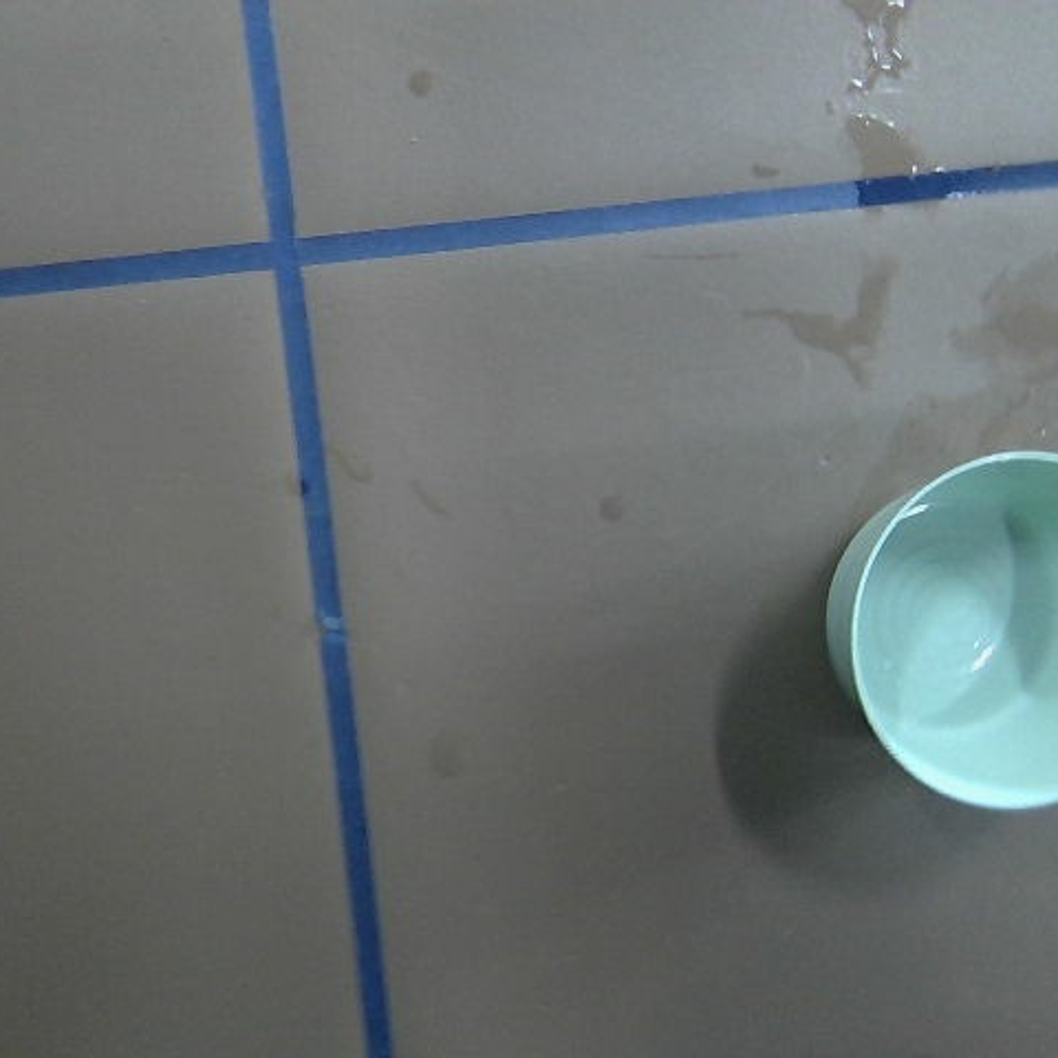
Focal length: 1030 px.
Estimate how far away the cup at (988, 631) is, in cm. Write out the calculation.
True span ≈ 12.2 cm
Opposite edges: (988, 457), (988, 805)
Span in the image = 805 − 457 = 348 px
Distance from the camera = focal length × true span / span in the image = 1030 × 12.2 / 348 = 36.1 cm
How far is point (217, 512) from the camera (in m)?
0.365
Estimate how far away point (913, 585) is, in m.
0.382
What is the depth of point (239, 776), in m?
0.368
